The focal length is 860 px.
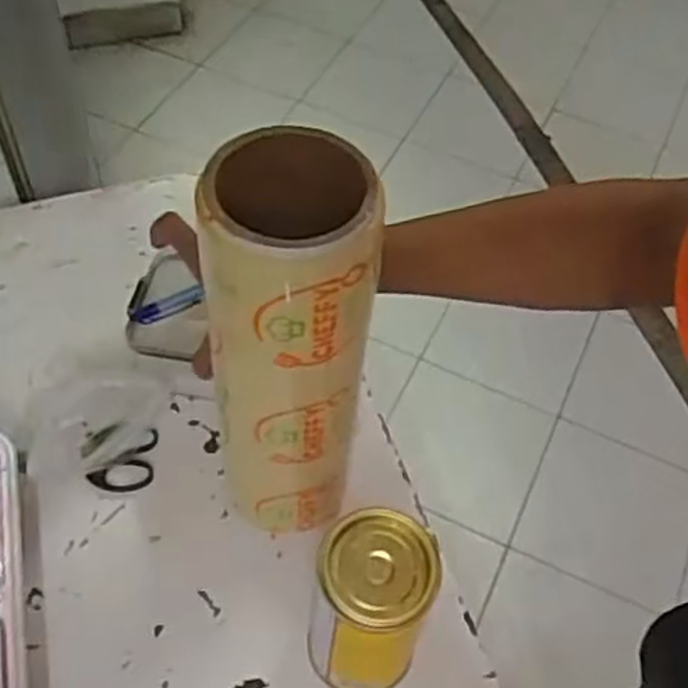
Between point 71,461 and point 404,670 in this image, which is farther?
point 71,461

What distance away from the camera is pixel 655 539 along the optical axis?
165.4 cm

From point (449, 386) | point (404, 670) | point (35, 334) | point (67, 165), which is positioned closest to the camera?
point (404, 670)

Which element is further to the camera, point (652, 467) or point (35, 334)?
point (652, 467)

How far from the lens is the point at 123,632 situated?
1.963 feet

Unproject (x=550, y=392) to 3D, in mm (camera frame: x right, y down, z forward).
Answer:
(414, 95, 1703)

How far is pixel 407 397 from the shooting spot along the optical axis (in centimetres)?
166.7

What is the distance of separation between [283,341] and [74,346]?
1.109ft

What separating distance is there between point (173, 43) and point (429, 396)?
3.868ft

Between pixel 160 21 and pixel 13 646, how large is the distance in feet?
6.194

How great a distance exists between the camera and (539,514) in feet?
5.487

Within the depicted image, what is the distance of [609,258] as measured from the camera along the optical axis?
48.7 cm

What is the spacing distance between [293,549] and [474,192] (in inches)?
63.51

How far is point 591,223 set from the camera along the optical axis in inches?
19.16

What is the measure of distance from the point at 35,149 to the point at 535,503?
3.959ft

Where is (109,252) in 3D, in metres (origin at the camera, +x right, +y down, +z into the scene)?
(-0.216, -0.085, 0.797)

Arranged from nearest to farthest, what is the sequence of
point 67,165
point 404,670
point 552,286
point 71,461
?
1. point 552,286
2. point 404,670
3. point 71,461
4. point 67,165

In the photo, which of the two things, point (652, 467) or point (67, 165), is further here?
point (652, 467)

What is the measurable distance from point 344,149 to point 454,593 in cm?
34.6

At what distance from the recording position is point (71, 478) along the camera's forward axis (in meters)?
0.646

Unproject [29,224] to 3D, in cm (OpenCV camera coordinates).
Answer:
(-29.2, -11.2, 80.5)

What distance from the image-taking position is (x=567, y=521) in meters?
1.667

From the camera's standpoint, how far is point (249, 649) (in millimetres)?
600
